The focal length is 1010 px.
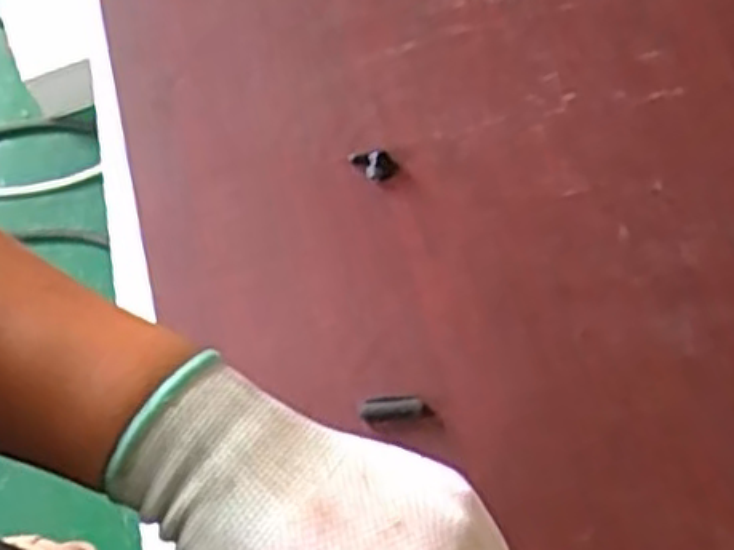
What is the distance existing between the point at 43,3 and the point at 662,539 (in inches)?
51.43

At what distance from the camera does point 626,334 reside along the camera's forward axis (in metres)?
0.677

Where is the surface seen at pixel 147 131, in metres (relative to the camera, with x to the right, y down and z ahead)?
(-0.165, -0.108, 0.758)

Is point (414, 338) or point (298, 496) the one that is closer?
point (298, 496)

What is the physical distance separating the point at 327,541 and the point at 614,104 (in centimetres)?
53.3

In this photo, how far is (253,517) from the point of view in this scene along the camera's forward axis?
30.8 centimetres

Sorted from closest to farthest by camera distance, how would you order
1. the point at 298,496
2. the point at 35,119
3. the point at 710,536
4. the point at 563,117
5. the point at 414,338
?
the point at 298,496, the point at 710,536, the point at 414,338, the point at 563,117, the point at 35,119

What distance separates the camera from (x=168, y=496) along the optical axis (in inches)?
12.57

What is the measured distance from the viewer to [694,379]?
26.04 inches

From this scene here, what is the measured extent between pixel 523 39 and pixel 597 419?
0.993 ft

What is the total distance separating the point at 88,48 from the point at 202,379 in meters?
1.252

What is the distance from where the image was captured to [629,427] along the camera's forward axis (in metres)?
0.651

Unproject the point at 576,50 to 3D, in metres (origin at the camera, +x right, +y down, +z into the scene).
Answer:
(0.159, -0.171, 0.772)

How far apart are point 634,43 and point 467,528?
54.7cm

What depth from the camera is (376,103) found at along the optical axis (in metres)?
0.763

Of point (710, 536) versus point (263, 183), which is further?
point (263, 183)

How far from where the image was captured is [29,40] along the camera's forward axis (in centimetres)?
154.9

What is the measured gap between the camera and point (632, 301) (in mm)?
687

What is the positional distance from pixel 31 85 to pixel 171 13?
0.812 metres

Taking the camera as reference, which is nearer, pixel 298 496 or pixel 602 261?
pixel 298 496

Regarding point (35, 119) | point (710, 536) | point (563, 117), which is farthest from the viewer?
point (35, 119)

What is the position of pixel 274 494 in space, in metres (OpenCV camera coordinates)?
(-0.029, 0.068, 0.312)

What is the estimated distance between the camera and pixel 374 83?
0.771m
